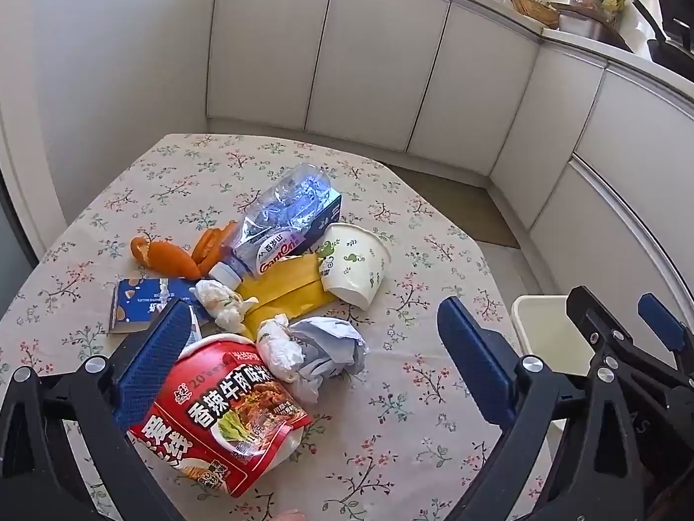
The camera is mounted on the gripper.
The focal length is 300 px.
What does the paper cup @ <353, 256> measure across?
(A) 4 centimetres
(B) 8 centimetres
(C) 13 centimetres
B
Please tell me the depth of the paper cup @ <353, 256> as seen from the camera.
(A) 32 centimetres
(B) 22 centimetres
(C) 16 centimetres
A
